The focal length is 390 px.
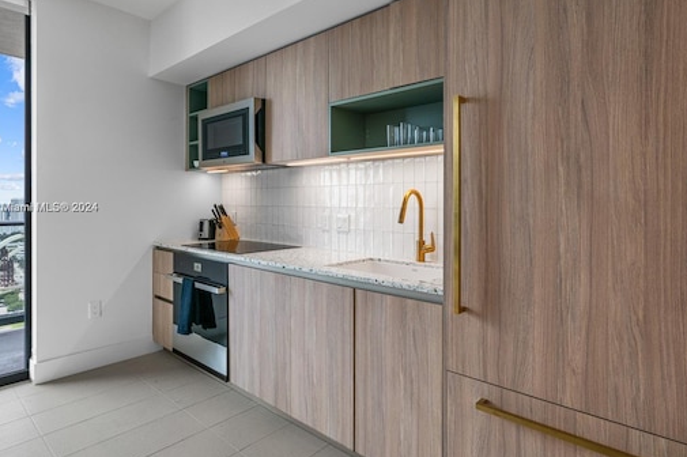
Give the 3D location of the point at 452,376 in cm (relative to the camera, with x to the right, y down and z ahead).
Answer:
(38, 51, 138)

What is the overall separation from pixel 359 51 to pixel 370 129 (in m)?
0.49

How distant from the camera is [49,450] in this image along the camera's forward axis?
202 cm

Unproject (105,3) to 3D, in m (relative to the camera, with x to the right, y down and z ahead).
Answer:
(-1.75, -1.66, 2.87)

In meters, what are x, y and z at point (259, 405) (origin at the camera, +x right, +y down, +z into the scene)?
(-0.50, 1.06, 2.43)

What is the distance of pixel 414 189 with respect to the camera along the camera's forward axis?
2.17 m

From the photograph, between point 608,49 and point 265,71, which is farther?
point 265,71

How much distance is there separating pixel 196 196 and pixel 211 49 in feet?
4.68

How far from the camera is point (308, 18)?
2.02 metres

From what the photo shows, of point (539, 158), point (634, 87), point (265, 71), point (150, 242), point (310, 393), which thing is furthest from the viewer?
point (150, 242)

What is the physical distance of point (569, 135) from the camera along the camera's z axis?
1.07m

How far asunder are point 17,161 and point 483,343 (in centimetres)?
334

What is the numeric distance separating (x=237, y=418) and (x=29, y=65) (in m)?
2.72

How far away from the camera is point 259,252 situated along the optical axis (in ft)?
8.29

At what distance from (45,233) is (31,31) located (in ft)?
4.49

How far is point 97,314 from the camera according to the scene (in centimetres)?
302

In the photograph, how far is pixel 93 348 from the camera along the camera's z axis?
3.00 metres

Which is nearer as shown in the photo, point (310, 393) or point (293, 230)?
point (310, 393)

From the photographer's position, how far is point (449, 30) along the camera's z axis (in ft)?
4.29

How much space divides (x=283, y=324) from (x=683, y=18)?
1.96 metres

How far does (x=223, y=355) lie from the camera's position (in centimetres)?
257

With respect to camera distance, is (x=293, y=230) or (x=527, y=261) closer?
(x=527, y=261)

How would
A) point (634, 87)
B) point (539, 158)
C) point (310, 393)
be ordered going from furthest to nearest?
point (310, 393) > point (539, 158) > point (634, 87)
